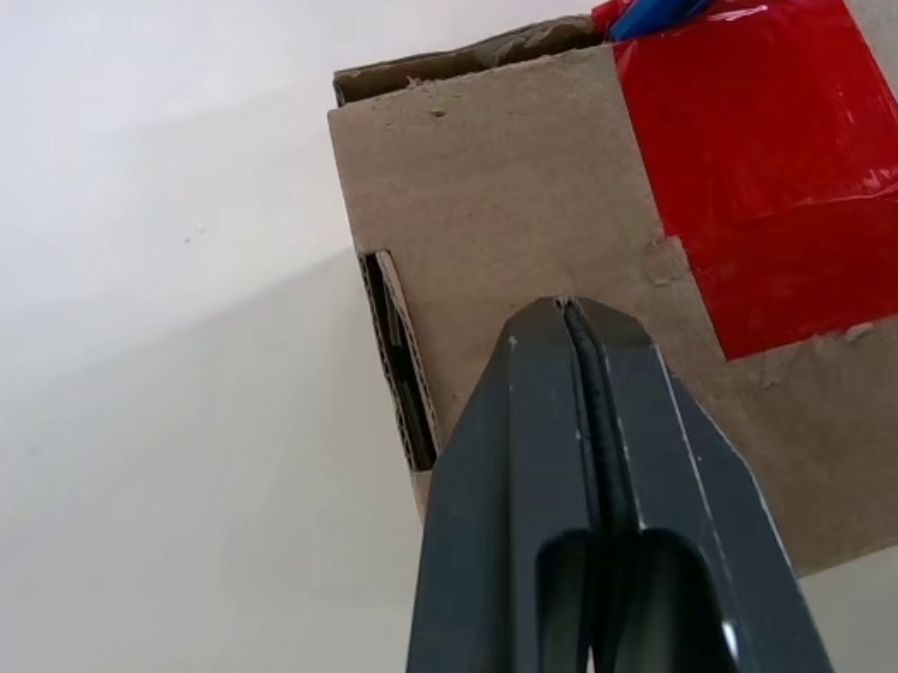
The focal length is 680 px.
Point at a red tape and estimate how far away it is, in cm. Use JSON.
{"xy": [780, 185], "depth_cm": 10.9}
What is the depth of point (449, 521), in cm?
6.0
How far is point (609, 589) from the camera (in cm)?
6.1
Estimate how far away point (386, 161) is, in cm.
11.1
